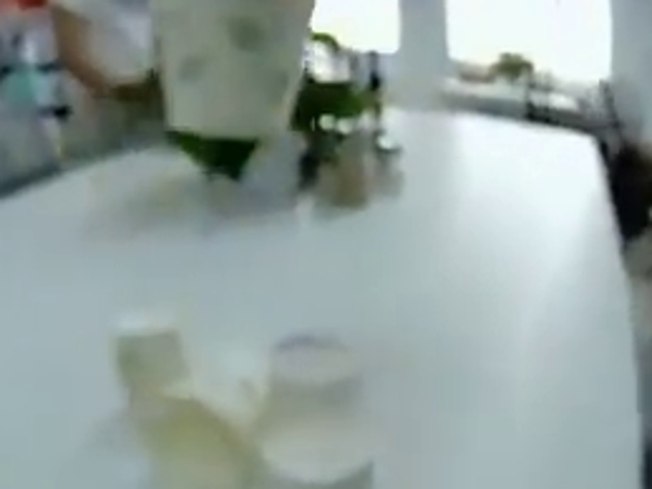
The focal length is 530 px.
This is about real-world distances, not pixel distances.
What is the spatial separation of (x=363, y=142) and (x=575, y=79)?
184.79 inches

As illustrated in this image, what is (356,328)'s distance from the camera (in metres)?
0.507

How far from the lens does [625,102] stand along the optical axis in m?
4.415

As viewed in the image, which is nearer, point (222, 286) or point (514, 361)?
point (514, 361)

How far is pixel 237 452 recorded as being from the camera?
303 mm

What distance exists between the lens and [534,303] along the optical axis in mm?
565

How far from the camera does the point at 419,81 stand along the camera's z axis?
5.228 metres

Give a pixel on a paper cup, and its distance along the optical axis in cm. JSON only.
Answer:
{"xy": [230, 34], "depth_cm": 19.5}

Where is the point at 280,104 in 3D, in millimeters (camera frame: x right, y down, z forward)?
(-16, -58, 216)

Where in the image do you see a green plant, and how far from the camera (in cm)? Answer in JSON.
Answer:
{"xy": [225, 152], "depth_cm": 80.4}

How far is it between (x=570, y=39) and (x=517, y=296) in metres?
4.971

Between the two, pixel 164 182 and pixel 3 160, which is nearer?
pixel 164 182

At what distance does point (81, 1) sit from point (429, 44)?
437.5 cm

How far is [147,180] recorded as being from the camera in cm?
109.5

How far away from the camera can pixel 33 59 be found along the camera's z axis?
3876 mm

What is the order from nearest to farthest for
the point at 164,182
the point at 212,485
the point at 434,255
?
the point at 212,485 < the point at 434,255 < the point at 164,182

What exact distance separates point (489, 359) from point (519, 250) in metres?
0.294

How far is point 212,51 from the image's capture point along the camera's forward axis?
0.199m

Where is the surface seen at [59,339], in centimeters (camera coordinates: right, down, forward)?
(-27.1, 8.9, 49.3)
